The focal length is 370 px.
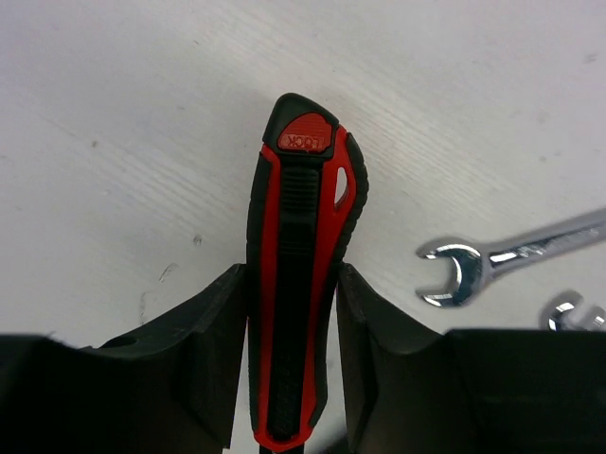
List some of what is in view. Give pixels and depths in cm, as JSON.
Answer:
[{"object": "red-black utility knife", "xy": [303, 246], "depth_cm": 12.8}]

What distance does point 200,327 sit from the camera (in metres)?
0.08

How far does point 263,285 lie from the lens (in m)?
0.13

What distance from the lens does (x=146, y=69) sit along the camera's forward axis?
151 mm

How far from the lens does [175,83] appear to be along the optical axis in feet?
0.50

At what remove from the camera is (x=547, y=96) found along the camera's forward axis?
6.24 inches

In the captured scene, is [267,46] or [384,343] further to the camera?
[267,46]

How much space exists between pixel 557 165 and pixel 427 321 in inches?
3.67

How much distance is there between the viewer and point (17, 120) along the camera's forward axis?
0.509 ft

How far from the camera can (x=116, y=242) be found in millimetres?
170

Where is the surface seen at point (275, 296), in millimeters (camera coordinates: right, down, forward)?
(-11, 23, 135)

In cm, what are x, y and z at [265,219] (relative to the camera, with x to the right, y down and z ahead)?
(-1.3, -0.4, 12.4)

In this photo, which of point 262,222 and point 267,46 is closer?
point 262,222

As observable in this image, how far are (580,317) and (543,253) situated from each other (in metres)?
0.04

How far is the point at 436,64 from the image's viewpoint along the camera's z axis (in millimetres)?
154

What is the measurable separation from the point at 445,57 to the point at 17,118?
0.18 metres

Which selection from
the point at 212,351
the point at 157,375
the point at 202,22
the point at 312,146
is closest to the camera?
the point at 157,375

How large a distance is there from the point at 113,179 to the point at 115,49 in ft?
0.17
